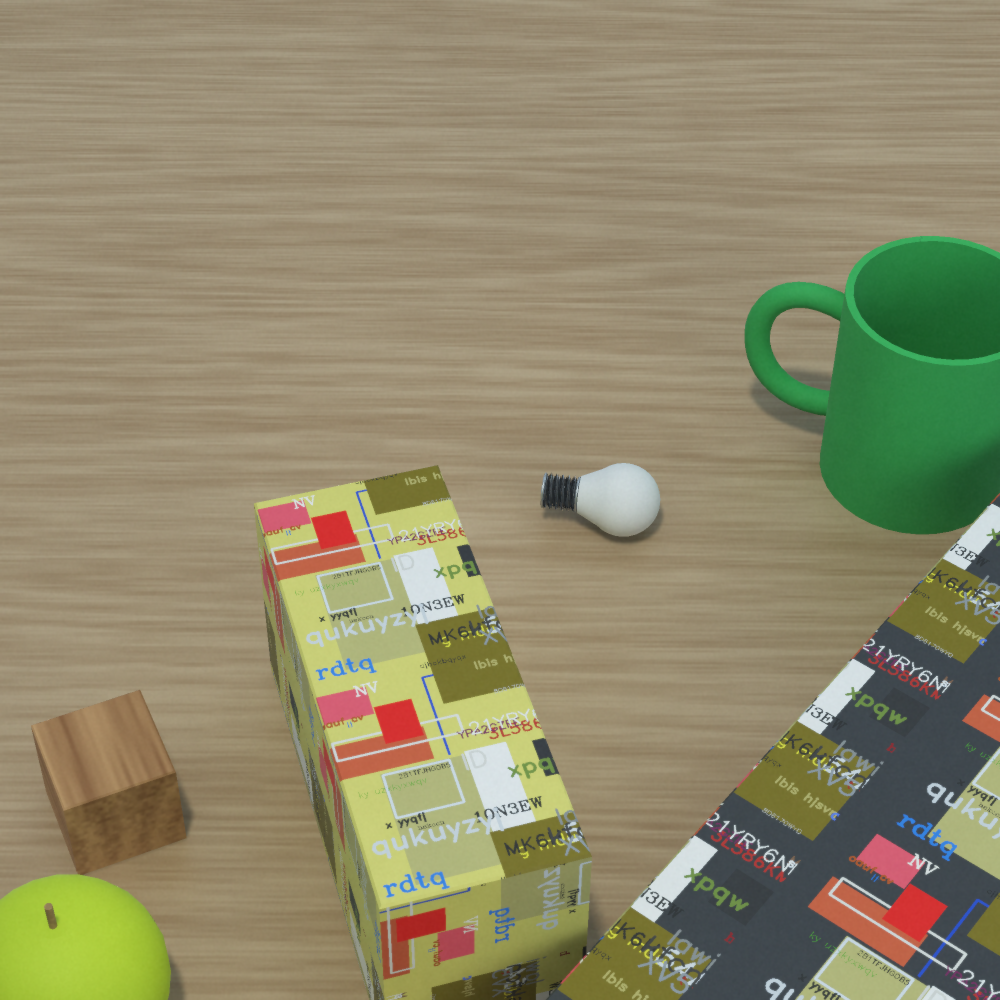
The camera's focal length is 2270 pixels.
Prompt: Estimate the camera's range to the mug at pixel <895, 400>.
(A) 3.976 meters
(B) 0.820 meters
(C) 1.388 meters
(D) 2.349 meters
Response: (B)

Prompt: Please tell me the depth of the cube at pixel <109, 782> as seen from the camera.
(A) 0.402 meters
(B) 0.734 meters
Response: (B)

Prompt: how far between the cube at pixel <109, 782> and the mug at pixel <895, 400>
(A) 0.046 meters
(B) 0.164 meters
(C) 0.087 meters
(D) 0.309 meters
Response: (D)

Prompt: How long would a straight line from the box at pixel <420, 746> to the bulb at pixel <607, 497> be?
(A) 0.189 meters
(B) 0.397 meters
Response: (A)

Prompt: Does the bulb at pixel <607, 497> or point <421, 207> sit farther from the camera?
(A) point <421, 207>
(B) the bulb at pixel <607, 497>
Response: (A)

